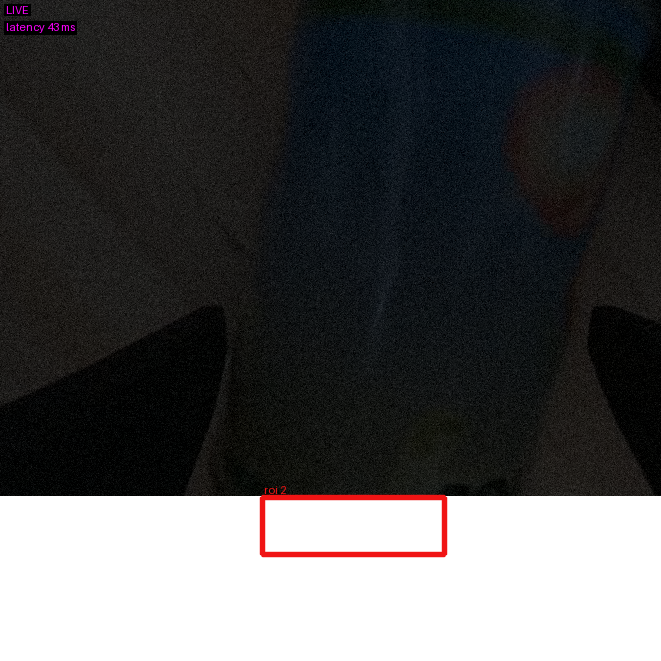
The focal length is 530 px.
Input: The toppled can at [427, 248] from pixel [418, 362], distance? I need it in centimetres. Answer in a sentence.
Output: I'd say 1.7 centimeters.
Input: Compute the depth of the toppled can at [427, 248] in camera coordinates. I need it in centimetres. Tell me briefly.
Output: Looks like 7.6 centimeters.
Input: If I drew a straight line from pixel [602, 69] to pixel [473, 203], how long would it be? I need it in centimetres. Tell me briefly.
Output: Roughly 2.9 centimeters.
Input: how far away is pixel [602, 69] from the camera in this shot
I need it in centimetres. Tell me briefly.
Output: Approximately 7.6 centimeters.
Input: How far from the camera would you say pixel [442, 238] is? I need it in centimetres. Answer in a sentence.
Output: Pixel [442, 238] sits about 7.6 centimeters away.
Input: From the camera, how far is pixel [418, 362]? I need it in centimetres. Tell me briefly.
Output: Looks like 7.8 centimeters.
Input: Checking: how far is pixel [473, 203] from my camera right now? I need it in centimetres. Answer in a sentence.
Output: It's 7.5 centimeters away.
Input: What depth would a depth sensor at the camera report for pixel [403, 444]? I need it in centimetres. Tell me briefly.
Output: 8.0 centimeters, roughly.
